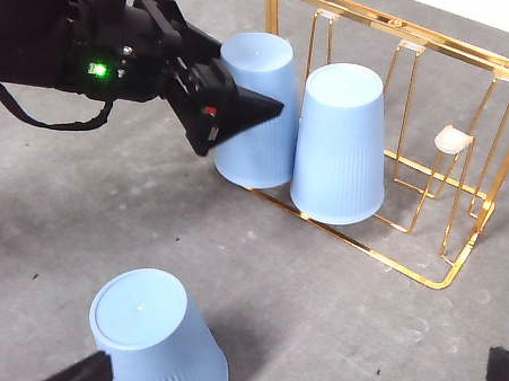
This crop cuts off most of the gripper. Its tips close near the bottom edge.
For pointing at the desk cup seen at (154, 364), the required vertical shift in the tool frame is down.
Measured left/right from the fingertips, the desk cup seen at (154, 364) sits 8 centimeters to the left.
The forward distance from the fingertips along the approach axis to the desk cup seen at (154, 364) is 14 centimeters.
